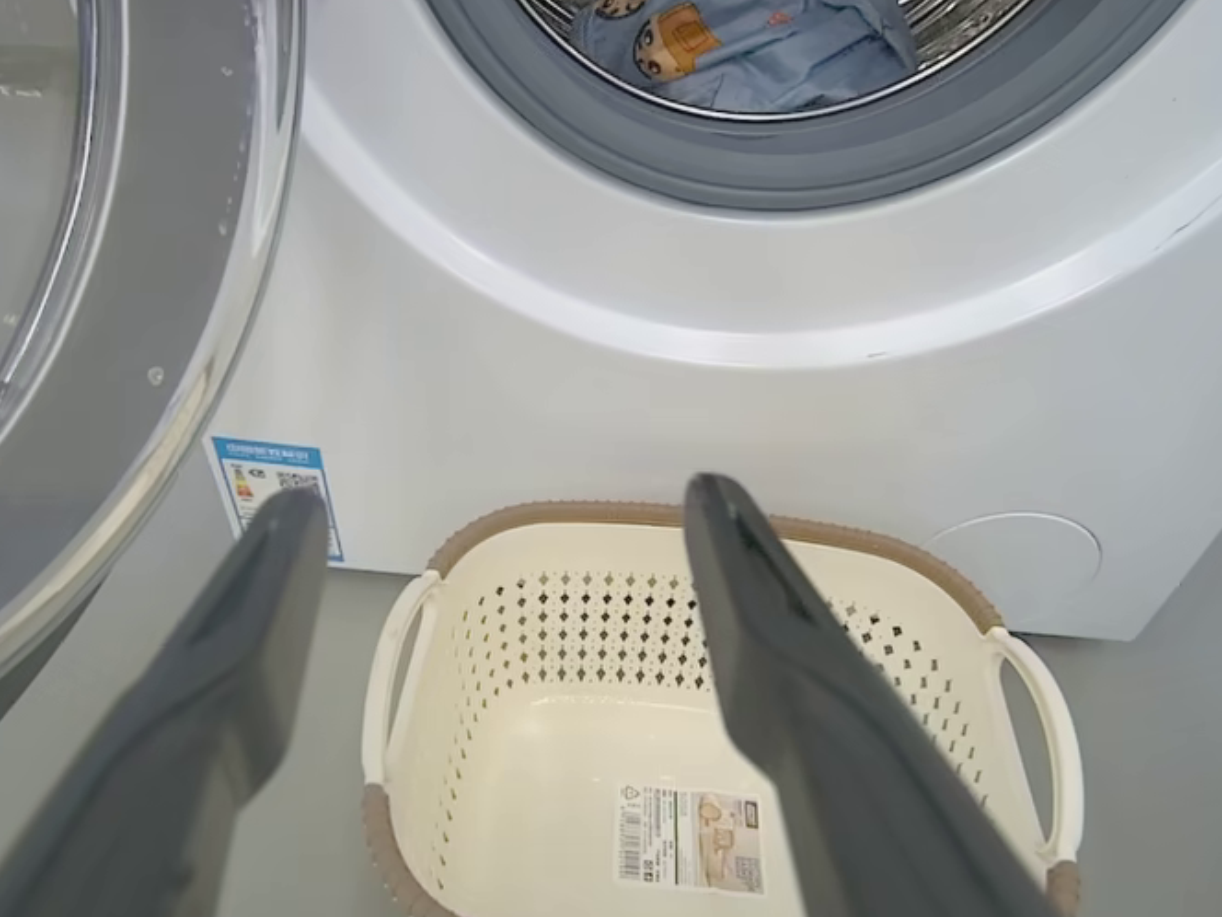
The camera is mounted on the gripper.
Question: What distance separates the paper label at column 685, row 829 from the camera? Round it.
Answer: 19 in.

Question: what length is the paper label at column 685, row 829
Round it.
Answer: 3 in.

